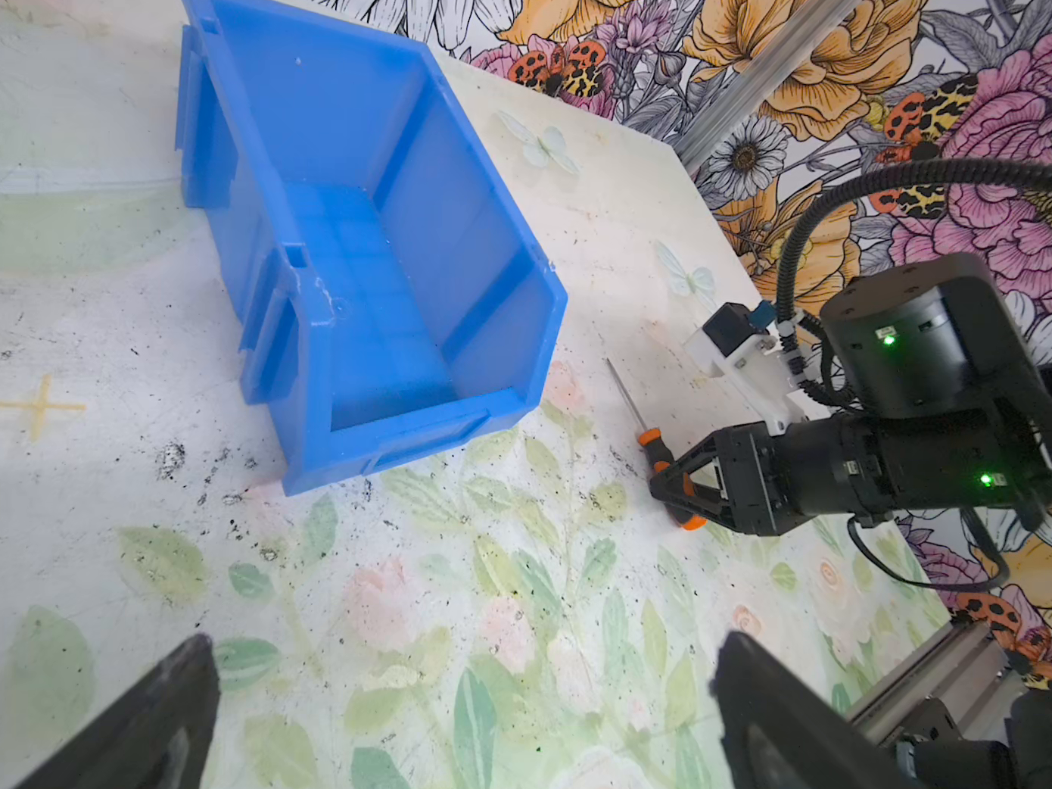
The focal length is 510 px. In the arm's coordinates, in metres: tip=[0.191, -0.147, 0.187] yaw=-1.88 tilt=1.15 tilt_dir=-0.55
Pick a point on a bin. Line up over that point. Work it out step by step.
Bin: pixel (383, 303)
Going straight down, the gripper lands at: (271, 731)
Offset right in the picture ≈ 0.024 m
Offset up in the picture ≈ 0.243 m
Picture right, in the arm's axes = (cos(yaw), sin(yaw)) = (cos(-1.88), sin(-1.88)) = (-0.304, -0.953)
Picture up, in the arm's axes = (-sin(yaw), cos(yaw)) = (0.953, -0.304)
Move = offset right * picture right + offset up * picture up = 0.024 * (-0.304, -0.953) + 0.243 * (0.953, -0.304) = (0.224, -0.097) m
New position = tip + move = (0.191, -0.147) + (0.224, -0.097) = (0.415, -0.244) m
Distance to move = sqrt(0.224^2 + (-0.097)^2) = 0.244 m
Lined up before moving (within 0.02 m)? 0.244 >= 0.02, so no
